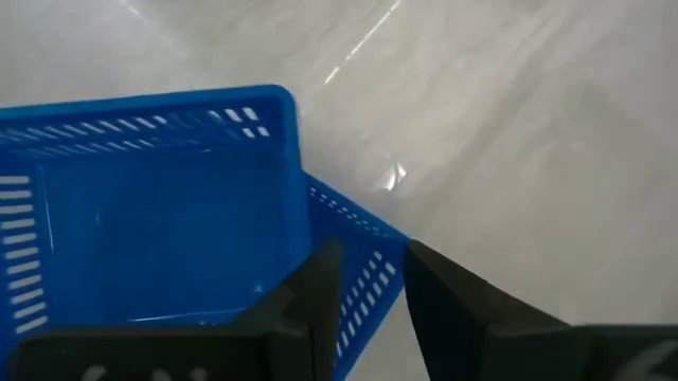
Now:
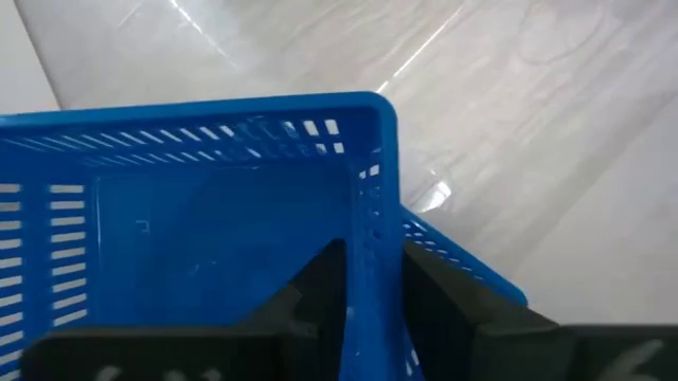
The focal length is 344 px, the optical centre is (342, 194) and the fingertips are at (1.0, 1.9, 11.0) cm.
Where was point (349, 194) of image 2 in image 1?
[279, 174]
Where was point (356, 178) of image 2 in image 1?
[282, 158]
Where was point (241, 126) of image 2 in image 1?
[172, 115]
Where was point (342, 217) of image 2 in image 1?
[272, 194]
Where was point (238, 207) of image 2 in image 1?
[177, 191]
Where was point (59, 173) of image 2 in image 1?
[4, 164]
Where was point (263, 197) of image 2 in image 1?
[198, 180]
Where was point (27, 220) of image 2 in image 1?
out of view
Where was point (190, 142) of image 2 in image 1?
[128, 131]
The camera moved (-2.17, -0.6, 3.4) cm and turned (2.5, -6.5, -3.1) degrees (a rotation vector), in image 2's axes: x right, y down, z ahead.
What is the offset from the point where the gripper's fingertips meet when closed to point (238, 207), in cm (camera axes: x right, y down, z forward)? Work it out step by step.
Match in image 1: (177, 191)
Lens distortion: small, but there's too little parallax to triangulate reliably
Estimated depth ≈ 18.1 cm
Right of the camera = (x − centre x) × depth ÷ focal length = (238 − 342) × 18.1 ÷ 344 = -5.5 cm
Down from the camera = (y − centre y) × depth ÷ focal length = (207 − 194) × 18.1 ÷ 344 = 0.7 cm
From the fingertips = (right, down, depth) − fingertips = (-5.5, 0.7, 18.1) − (1.0, 1.9, 11.0) = (-6.5, -1.2, 7.1) cm
Is that point where the fingertips would close? no
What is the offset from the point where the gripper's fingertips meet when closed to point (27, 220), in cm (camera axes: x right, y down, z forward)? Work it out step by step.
Match in image 1: out of view, so can't triangulate
Estimated depth ≈ 15.5 cm
Right of the camera ≈ -14.4 cm
Down from the camera ≈ 1.2 cm
From the fingertips = (right, down, depth) − fingertips = (-14.4, 1.2, 15.5) − (1.0, 1.9, 11.0) = (-15.4, -0.7, 4.5) cm
Is that point where the fingertips would close? no
